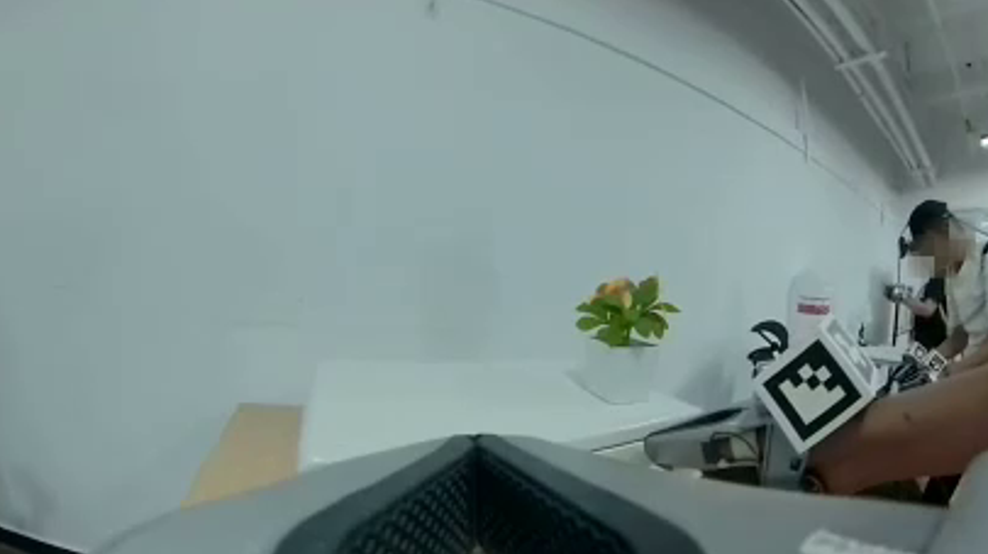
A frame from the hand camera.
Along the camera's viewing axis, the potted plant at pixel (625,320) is thirty-nine centimetres out.
